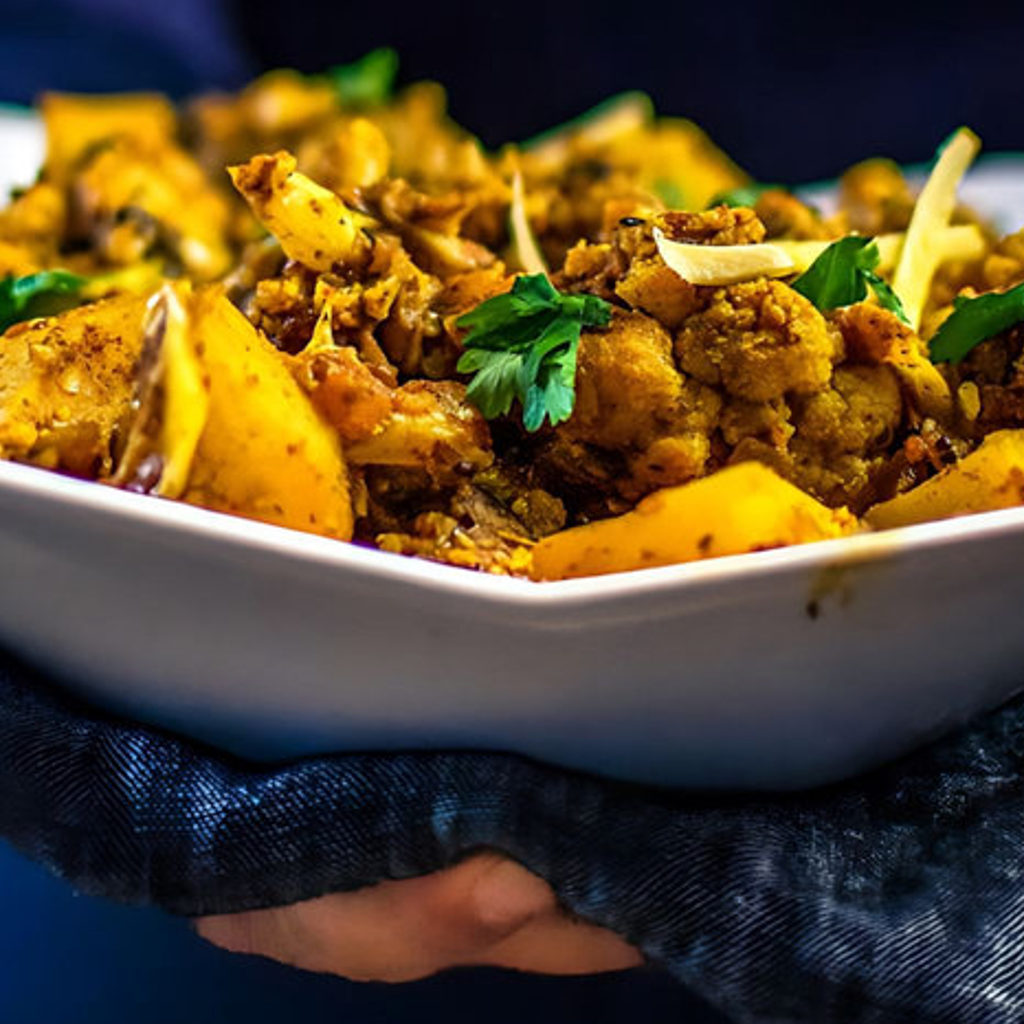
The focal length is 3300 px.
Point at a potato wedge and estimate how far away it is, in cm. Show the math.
Pixel: (693, 526)
Edges: (535, 554), (847, 513)
Span in the image = √((847 − 535)² + (554 − 513)²) = 315 px
Actual span ≈ 4.6 cm
Depth = focal length × actual span / span in the image = 3300 × 4.6 / 315 = 48.2 cm
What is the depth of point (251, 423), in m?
0.49
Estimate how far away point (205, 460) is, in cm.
49.1
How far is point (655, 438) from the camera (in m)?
0.50
